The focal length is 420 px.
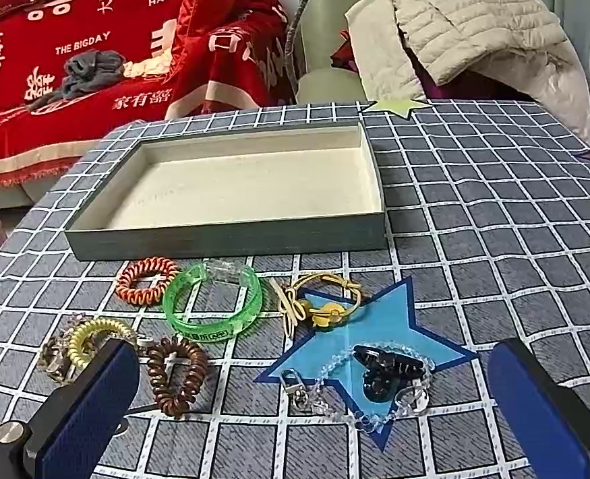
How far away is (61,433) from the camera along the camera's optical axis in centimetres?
6.7

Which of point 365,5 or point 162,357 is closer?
point 162,357

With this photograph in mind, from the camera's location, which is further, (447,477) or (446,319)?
(446,319)

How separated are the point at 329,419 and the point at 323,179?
0.278 m

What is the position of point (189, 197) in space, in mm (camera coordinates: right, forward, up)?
(-113, 435, 44)

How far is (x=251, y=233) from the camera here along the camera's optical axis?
330 mm

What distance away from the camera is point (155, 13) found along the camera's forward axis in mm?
1527

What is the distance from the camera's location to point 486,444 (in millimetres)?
187

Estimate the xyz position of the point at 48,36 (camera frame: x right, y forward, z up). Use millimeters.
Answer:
(-1198, 1559, 956)

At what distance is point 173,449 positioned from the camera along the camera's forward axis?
8.15 inches

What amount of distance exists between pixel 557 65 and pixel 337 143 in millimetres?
712

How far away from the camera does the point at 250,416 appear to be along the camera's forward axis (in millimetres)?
223

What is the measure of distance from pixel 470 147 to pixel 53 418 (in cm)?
51.1

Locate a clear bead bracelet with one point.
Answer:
[375,421]

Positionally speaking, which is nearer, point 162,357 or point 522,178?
point 162,357

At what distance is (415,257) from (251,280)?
130 mm

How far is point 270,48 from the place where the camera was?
4.231 feet

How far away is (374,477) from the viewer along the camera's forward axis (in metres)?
0.184
